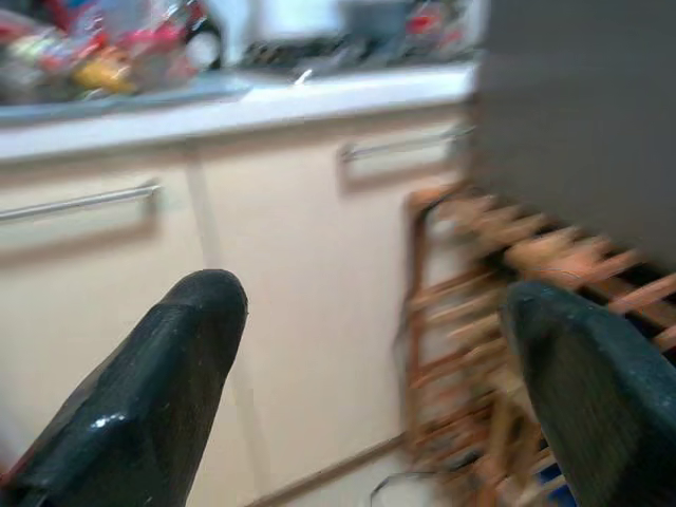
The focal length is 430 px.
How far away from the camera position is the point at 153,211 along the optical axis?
507 mm

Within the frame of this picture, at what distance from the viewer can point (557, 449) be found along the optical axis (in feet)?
0.264

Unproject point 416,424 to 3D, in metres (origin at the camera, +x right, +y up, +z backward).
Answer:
(0.152, -0.342, -0.861)

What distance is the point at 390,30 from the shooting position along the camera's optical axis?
846 mm

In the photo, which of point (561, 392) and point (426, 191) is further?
point (426, 191)

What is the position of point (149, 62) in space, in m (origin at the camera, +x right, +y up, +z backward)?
(-0.221, 0.220, -0.496)

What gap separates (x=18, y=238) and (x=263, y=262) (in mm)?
277

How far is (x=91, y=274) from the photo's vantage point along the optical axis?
505 mm

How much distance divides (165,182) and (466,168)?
405 mm

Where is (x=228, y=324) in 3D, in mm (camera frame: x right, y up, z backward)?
(-23, -15, -90)

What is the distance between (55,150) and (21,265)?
5.44 inches

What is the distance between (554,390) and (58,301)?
562mm

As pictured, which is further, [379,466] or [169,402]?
[379,466]

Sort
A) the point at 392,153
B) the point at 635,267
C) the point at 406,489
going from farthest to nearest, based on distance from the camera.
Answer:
the point at 406,489 > the point at 392,153 > the point at 635,267

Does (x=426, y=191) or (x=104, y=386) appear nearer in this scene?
(x=104, y=386)

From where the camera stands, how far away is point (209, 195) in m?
0.529

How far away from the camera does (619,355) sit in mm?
66

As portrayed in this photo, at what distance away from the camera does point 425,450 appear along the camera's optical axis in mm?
912

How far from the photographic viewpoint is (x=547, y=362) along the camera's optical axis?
82mm

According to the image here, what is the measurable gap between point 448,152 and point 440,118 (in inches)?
2.11

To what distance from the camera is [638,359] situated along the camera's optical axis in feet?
0.213

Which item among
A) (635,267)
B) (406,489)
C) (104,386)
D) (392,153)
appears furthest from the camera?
(406,489)

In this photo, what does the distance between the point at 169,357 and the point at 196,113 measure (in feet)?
1.535
